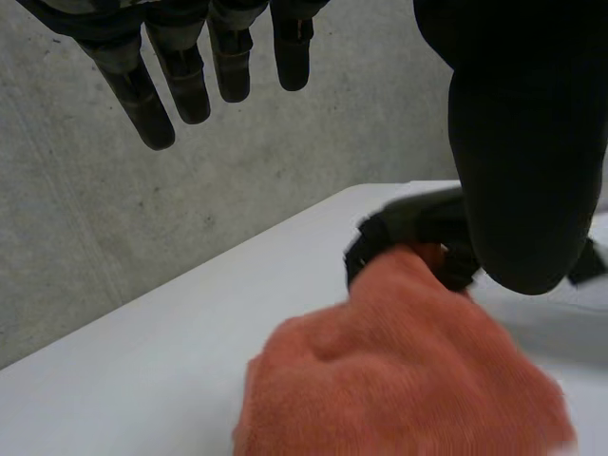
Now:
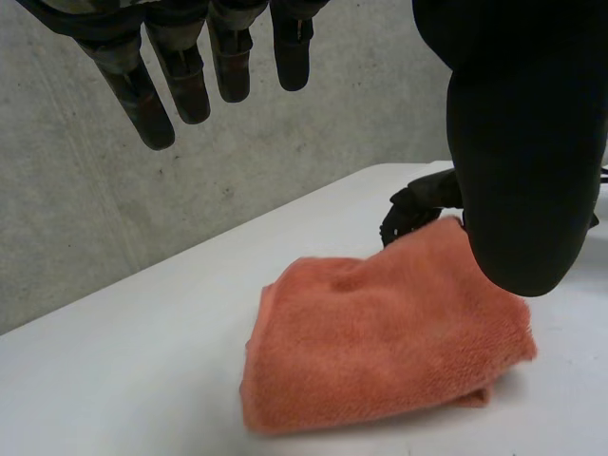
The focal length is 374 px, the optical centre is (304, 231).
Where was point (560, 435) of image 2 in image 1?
out of view
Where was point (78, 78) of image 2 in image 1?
[54, 116]
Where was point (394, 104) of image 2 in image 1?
[370, 125]
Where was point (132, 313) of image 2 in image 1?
[116, 353]
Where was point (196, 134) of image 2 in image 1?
[175, 165]
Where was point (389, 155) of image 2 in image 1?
[367, 175]
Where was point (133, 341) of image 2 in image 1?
[118, 384]
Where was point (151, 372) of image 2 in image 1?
[138, 418]
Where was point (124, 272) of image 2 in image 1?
[106, 307]
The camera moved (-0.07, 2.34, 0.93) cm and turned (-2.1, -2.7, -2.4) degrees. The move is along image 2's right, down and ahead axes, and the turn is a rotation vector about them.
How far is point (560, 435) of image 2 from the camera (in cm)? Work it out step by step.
Match in image 1: out of view, so can't triangulate
Estimated depth ≈ 21.9 cm
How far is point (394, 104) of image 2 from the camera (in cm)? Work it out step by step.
Match in image 1: (370, 125)
Lens distortion: small
With the camera's turn undone = (370, 125) rotated by (2.1, 2.7, 2.4) degrees = (394, 112)
Shift in y = 112 − 104 = 8 px, too small to triangulate
Estimated depth ≈ 102.6 cm
